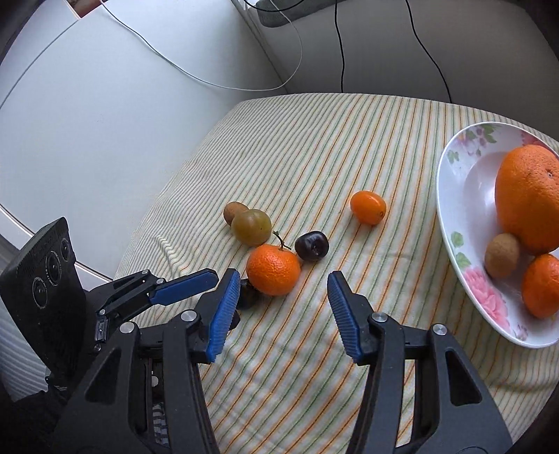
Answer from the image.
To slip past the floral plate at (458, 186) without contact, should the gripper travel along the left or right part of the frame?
left

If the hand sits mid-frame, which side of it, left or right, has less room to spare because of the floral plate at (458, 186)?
right

